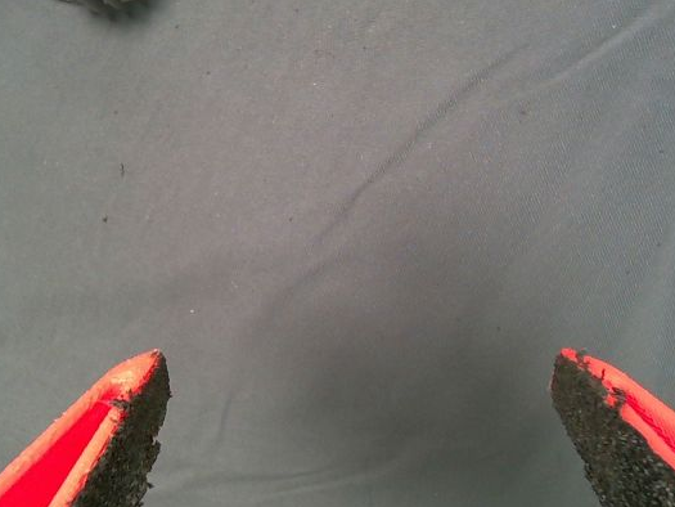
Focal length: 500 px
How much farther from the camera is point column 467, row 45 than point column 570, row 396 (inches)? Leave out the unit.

4.4

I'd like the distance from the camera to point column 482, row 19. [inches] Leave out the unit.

7.9

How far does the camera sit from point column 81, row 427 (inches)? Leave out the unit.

2.7

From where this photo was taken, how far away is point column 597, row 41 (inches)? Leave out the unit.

8.0

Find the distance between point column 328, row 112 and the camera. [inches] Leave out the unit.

8.1

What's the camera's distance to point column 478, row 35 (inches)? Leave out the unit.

8.0

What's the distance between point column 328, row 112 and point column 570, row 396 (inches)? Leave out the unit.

5.9

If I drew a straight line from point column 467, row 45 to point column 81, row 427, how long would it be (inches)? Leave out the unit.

7.7

